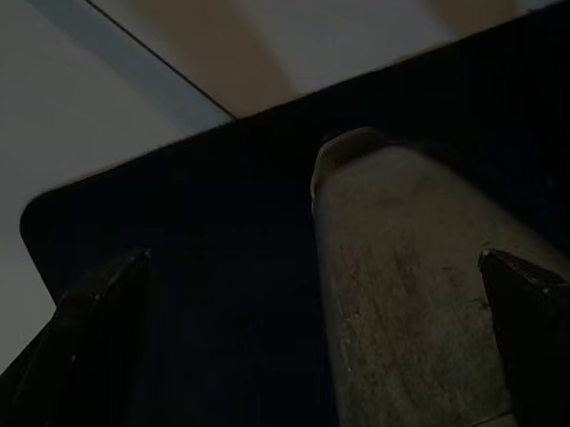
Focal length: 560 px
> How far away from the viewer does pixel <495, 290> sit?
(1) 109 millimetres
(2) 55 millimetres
1
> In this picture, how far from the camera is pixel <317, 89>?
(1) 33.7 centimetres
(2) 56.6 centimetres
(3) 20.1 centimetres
2
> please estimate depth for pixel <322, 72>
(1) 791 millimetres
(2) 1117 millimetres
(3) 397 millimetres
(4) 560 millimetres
4
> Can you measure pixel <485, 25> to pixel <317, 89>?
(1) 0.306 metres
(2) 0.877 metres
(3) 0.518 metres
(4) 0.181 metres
4
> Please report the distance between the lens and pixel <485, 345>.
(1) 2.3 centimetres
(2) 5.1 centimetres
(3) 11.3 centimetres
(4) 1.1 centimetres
3
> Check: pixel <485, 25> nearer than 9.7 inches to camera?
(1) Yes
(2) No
2
